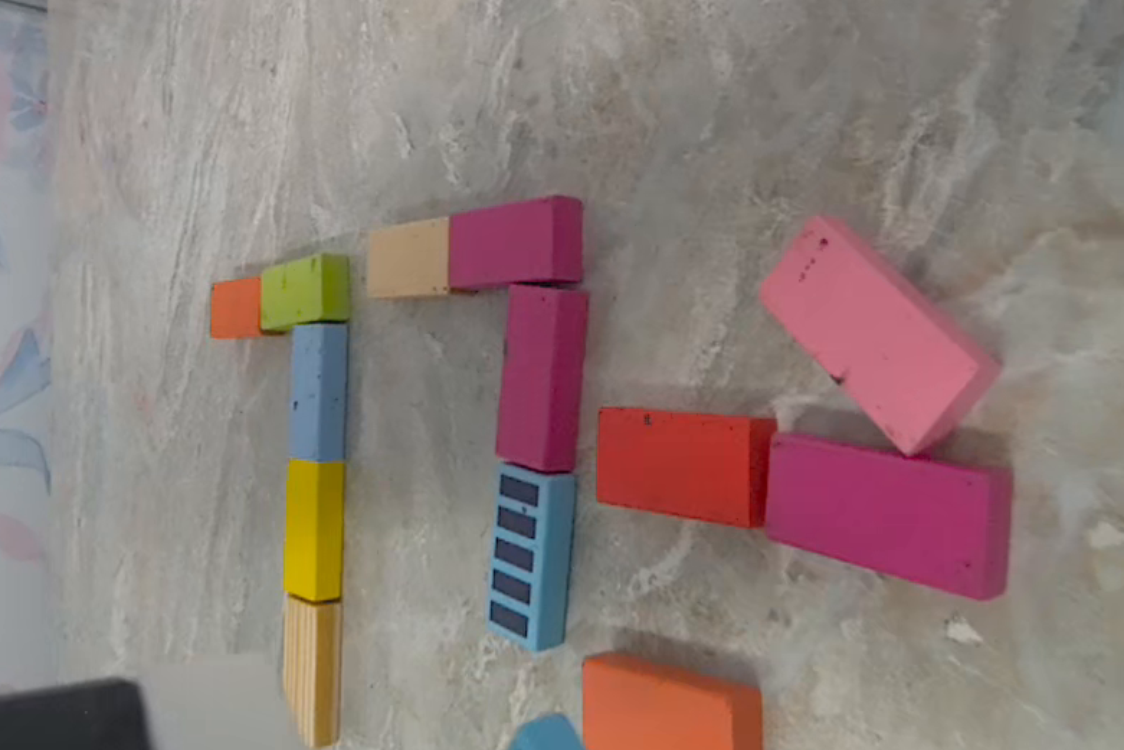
| 3D dist the orange block seen at <668, 726> to the magenta block seen at <880, 510> | 98mm. |
| estimated 3D distance, the red block seen at <678, 461> to the green block seen at <304, 288> | 240mm. |
